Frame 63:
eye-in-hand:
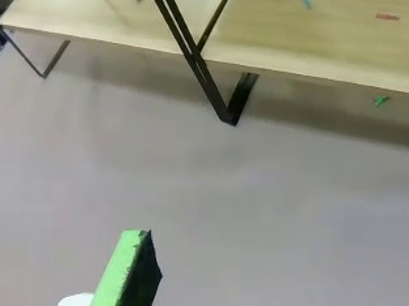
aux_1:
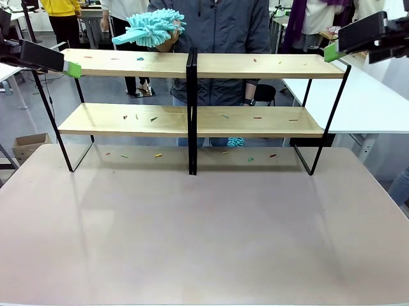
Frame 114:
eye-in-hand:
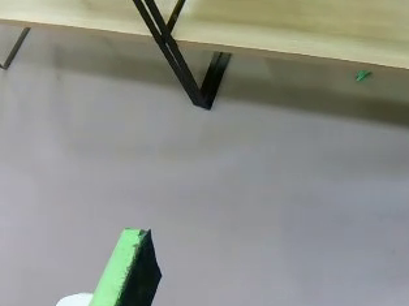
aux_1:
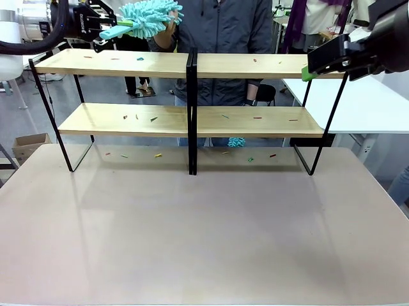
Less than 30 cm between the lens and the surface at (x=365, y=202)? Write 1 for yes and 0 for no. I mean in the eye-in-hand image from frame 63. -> 0
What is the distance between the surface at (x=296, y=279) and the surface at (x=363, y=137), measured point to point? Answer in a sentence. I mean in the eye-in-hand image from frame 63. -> I get 21.2 cm.
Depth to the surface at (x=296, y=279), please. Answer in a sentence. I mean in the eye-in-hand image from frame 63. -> I'd estimate 55.7 cm.
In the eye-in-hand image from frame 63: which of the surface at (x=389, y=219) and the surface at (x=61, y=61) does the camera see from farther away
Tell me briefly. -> The surface at (x=61, y=61), I'd say.
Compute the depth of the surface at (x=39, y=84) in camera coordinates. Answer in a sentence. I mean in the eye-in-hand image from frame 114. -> It's about 75.8 cm away.
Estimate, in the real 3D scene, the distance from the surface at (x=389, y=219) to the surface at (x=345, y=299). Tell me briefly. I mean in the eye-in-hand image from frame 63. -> Approximately 11.6 cm.
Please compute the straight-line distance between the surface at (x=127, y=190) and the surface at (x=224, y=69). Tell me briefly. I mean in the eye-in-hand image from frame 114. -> 21.7 cm or so.
